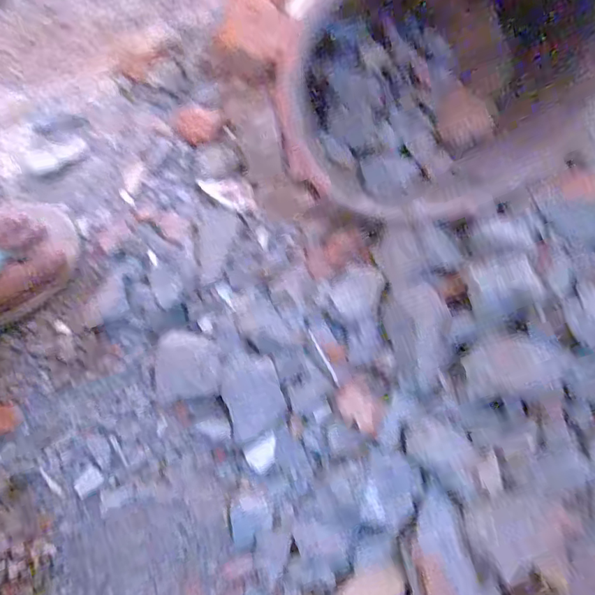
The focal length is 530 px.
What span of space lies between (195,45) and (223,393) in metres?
0.39

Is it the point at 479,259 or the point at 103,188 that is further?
the point at 103,188

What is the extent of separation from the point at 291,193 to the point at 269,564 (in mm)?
340

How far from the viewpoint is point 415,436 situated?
0.44 metres

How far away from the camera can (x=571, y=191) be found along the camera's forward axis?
442 mm

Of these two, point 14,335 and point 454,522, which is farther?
point 14,335

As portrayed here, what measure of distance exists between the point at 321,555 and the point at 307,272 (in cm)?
24.5

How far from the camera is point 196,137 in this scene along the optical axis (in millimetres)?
560

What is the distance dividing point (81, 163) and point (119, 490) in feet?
1.09

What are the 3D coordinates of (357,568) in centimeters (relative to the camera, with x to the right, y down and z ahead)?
(5.0, 22.4, 44.1)

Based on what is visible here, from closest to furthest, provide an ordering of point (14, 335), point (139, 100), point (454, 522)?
point (454, 522), point (14, 335), point (139, 100)

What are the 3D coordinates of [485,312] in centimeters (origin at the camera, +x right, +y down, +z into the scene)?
(15.0, 1.2, 42.5)

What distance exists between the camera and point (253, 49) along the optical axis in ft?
1.88

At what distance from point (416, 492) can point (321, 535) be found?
0.293 ft

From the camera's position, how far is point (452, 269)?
430 mm

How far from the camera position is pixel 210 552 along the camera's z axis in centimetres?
47.1

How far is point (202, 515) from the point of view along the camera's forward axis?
481 mm

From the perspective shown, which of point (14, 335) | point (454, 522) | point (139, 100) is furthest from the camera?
point (139, 100)

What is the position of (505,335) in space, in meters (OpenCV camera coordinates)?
(0.166, 0.030, 0.424)

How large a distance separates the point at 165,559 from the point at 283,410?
17.0cm

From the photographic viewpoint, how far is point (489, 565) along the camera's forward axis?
41.7cm

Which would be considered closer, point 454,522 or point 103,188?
point 454,522

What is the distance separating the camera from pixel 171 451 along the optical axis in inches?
19.43
